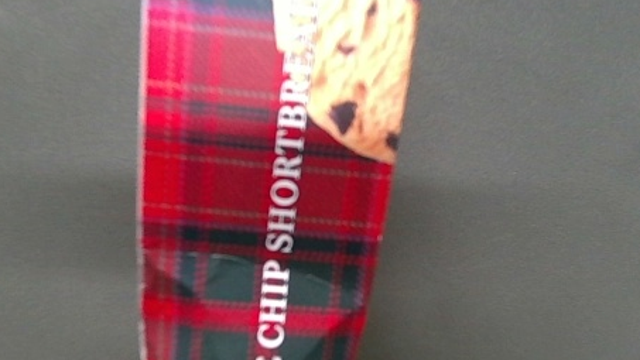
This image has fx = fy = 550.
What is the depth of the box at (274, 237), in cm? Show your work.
Real size ~ 4.3 cm
Edge pixels: (138, 234), (380, 240)
Size in pixels = sqrt((380 - 138)**2 + (240 - 234)**2) = 242 px
Depth = focal length * real size / size in pixels = 550 * 4.3 / 242 = 9.8 cm
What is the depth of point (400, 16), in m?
0.086
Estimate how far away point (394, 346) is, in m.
0.196
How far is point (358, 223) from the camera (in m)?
0.095
